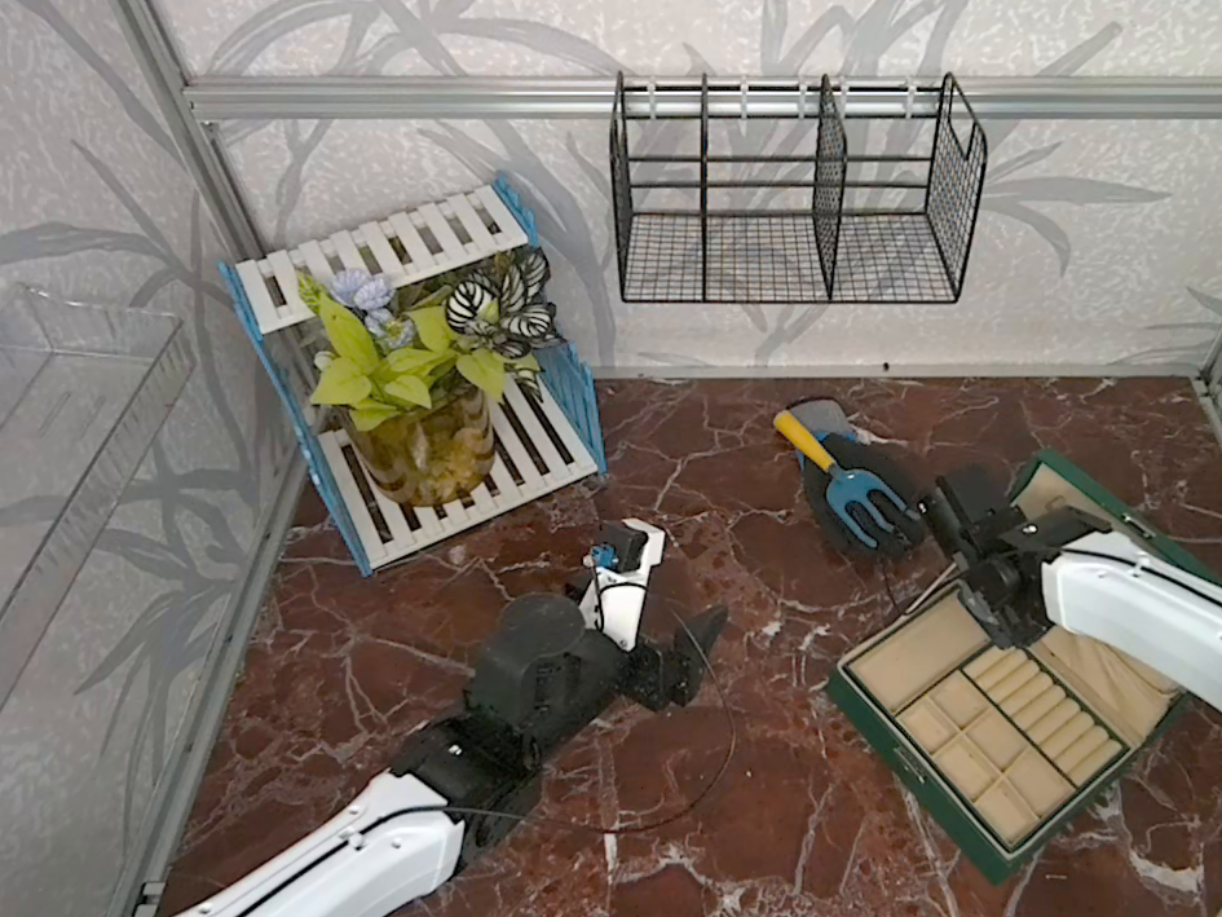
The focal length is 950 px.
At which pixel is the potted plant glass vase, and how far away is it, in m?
(417, 377), 0.881 m
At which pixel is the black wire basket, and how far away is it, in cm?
(723, 192), 107.8 cm
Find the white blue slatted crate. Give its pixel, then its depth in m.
(547, 436), 1.143 m
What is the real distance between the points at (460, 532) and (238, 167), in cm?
46.2
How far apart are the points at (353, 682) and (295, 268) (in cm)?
41.7
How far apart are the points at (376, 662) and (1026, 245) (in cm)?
87.0
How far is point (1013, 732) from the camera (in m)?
0.87
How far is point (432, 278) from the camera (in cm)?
95.3
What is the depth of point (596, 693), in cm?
68.9
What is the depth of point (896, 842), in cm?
86.3
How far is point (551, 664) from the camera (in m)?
0.61
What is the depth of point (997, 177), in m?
1.06
